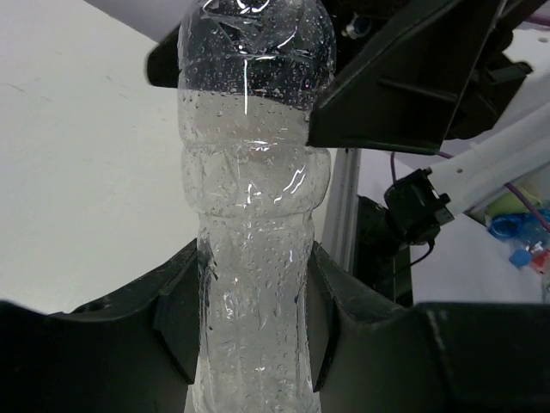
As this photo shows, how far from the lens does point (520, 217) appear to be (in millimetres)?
746

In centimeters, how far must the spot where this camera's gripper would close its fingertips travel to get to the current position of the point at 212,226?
3.8

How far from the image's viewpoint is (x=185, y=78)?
0.383ft

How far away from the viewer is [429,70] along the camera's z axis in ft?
0.450

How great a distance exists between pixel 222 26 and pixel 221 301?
0.300 ft

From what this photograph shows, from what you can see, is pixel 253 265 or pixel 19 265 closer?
pixel 253 265

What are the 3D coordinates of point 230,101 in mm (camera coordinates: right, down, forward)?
(-12, -35, 109)

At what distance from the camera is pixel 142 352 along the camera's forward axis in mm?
67

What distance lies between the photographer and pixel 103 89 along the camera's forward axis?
505mm

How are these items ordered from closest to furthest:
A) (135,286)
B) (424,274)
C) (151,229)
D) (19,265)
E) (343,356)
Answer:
(343,356) → (135,286) → (19,265) → (151,229) → (424,274)

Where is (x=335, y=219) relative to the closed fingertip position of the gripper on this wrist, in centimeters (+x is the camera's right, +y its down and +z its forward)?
(11.7, 0.0, 41.1)

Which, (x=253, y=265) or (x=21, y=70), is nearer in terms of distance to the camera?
(x=253, y=265)

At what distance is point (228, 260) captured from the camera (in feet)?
0.379

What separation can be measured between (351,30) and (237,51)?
101 millimetres

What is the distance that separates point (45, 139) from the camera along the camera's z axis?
0.410 m

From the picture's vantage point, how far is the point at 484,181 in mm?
414

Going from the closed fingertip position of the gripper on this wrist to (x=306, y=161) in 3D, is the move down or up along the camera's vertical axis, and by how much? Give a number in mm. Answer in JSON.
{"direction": "up", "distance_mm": 33}

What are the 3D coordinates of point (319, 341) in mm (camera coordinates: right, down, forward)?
(14, 37, 96)

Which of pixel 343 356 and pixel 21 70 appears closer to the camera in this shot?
pixel 343 356

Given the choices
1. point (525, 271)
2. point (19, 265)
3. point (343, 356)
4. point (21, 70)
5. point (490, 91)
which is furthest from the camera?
point (525, 271)

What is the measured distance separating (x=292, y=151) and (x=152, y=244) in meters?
0.321

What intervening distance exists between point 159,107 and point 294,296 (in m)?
0.492

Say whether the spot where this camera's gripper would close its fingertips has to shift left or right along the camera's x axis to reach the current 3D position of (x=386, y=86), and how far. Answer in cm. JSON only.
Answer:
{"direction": "right", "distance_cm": 4.7}

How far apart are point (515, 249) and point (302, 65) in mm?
877

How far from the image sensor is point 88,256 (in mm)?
352

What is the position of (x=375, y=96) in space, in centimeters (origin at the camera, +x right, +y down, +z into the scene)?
(3.7, -3.9, 11.7)

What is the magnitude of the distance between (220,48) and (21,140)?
40.1 centimetres
